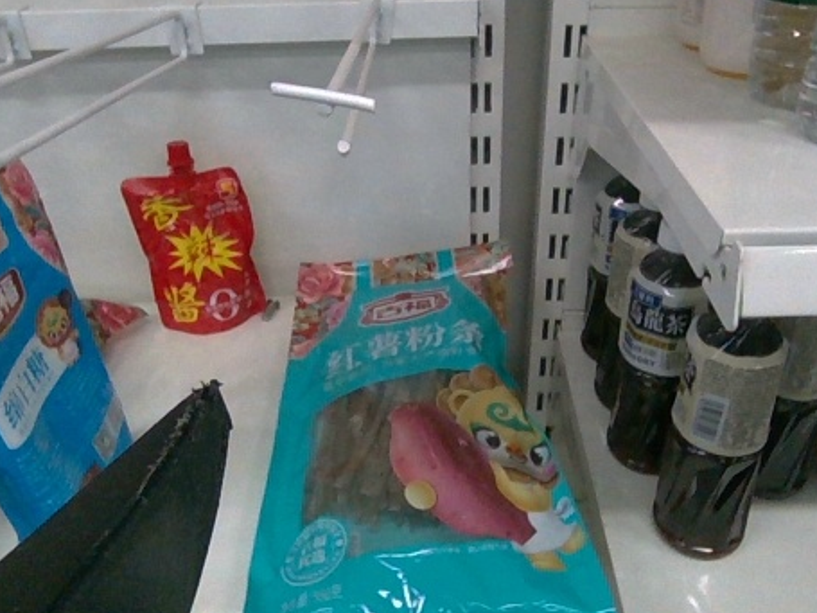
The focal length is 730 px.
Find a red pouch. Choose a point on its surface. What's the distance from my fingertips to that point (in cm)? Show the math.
Where the fingertips would meet: pixel (515, 415), depth: about 10.0 cm
Red pouch: pixel (193, 220), depth: about 60.6 cm
Forward = object depth - fingertip depth = 60.6 - 10.0 = 50.6 cm
Right of the fingertips: about -22.7 cm
Down from the fingertips: about -4.9 cm
Distance = sqrt(forward^2 + right^2 + down^2) = sqrt(50.6^2 + (-22.7)^2 + (-4.9)^2) = 55.7 cm
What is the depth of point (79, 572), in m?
0.066
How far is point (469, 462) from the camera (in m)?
0.450
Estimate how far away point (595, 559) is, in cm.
39.9
